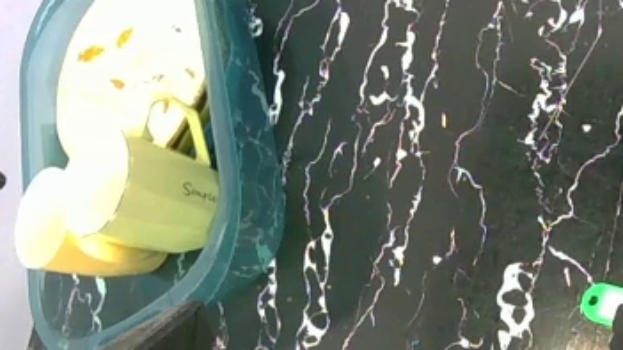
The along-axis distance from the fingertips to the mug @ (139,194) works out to 9.7 inches.
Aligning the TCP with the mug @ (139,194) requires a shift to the left.
